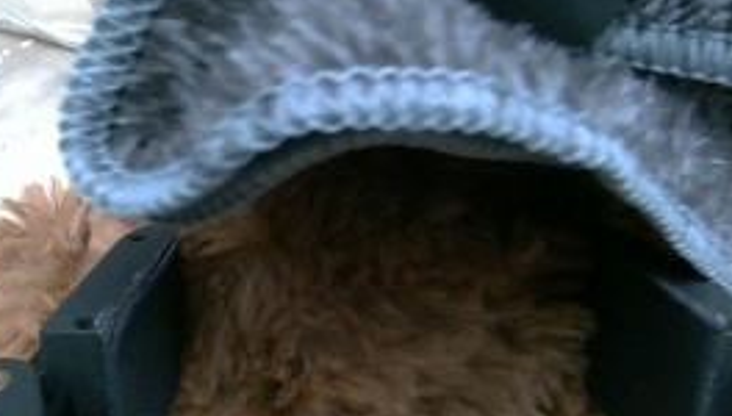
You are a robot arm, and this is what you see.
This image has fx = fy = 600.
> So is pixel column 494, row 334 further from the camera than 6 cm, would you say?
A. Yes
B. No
A. Yes
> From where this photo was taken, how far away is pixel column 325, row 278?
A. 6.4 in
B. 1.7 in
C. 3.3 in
C. 3.3 in
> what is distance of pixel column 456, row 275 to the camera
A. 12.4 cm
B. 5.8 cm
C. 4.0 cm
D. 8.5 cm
D. 8.5 cm
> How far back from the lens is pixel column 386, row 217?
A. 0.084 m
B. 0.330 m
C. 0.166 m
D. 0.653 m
A. 0.084 m
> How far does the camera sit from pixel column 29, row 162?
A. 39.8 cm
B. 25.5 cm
B. 25.5 cm
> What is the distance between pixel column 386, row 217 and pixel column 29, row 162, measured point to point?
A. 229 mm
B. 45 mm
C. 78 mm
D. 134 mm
A. 229 mm
